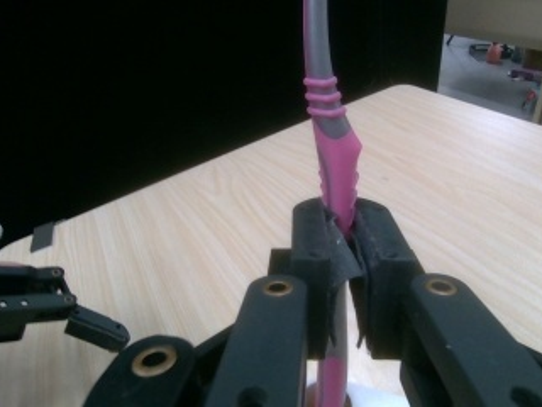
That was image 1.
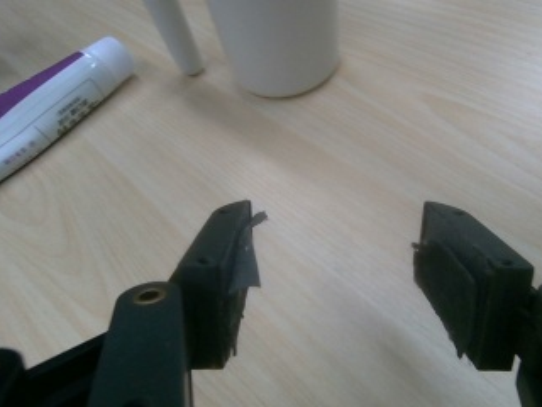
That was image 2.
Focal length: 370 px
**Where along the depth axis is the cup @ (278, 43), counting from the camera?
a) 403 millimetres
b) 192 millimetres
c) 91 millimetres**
b

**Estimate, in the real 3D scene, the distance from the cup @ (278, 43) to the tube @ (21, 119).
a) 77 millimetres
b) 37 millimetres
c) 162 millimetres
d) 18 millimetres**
c

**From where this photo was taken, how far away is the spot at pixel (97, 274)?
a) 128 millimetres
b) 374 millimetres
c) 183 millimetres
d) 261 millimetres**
c

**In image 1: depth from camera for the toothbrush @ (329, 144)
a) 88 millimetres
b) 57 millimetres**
a

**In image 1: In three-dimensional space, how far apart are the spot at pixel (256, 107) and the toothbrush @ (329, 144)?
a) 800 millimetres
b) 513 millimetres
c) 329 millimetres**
a

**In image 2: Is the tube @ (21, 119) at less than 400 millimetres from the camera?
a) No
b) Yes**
b

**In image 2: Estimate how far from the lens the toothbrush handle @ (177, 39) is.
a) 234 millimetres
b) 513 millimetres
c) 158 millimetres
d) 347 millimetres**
a

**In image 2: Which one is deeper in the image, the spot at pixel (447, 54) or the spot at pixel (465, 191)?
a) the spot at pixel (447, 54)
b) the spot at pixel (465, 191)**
a

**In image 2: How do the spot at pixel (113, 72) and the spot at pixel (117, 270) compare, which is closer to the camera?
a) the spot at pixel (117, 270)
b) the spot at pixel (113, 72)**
a

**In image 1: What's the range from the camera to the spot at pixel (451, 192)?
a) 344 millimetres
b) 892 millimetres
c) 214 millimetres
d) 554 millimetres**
a

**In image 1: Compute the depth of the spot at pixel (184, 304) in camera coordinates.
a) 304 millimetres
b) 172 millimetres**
a

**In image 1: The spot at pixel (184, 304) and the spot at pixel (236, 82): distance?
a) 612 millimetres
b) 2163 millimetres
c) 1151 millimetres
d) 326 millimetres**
a

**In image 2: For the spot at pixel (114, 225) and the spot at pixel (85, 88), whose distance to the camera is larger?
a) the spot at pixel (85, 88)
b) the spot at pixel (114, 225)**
a

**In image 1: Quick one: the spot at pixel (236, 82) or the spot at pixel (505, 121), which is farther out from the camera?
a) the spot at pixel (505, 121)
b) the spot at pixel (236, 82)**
b

